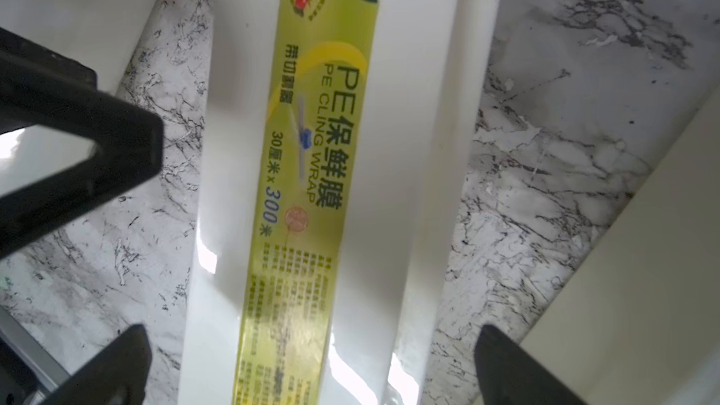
Shift the hand to face the yellow label at 313,156: how much over and up or down? Use cm. Answer: left by 0.2; up by 4.3
Along the approach axis only, how far from the fingertips to the yellow label at 313,156? Use cm. Leave out the unit. Answer: 2.9
